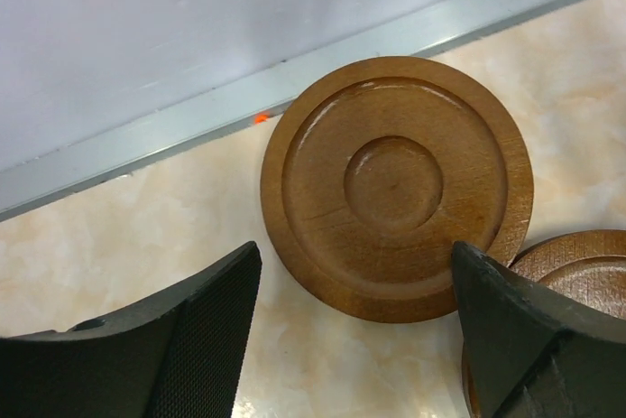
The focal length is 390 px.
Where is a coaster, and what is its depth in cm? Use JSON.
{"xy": [398, 173], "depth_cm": 16.2}
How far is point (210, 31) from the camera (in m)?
0.159
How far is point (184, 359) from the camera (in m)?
0.082
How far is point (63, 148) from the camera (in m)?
0.177
